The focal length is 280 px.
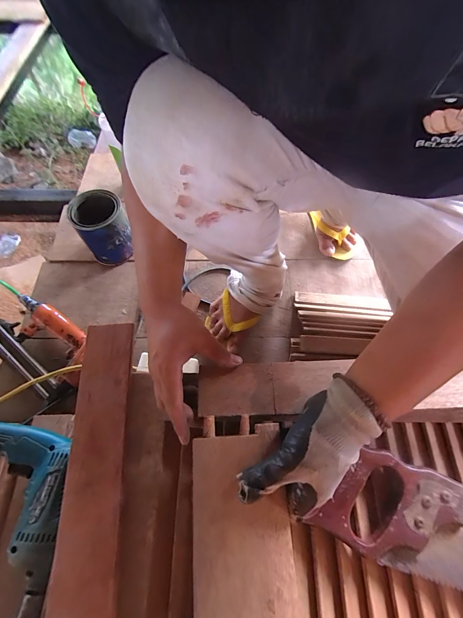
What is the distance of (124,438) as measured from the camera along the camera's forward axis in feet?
1.131

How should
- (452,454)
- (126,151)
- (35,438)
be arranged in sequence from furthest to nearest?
1. (35,438)
2. (452,454)
3. (126,151)

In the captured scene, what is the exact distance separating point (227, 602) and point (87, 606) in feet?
0.476

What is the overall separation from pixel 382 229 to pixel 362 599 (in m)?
0.427

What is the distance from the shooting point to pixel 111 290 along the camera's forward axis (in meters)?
0.643

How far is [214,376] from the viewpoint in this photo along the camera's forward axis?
34.8 centimetres

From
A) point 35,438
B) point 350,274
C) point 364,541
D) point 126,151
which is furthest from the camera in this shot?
point 350,274

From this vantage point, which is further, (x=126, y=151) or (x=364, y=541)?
(x=364, y=541)

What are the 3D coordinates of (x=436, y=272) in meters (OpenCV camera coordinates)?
(0.205, -0.037, 0.284)

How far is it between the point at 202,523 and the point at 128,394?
0.562ft

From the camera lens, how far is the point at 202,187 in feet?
0.738

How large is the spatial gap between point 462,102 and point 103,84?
0.905 feet

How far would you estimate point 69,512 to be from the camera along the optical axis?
0.306 m

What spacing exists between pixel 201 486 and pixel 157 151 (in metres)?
0.299

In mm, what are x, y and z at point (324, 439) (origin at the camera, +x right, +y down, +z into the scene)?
(83, 117, 253)

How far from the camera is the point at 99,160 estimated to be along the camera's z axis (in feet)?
2.711

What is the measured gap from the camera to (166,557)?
31.1 centimetres

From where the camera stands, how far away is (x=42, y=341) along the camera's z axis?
1.944 ft

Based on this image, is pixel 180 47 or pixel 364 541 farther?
pixel 364 541

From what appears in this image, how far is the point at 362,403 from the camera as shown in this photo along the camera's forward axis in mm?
253

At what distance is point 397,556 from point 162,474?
26.6 centimetres

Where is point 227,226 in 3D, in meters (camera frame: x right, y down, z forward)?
(-0.004, -0.083, 0.284)

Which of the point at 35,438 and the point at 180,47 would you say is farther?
the point at 35,438
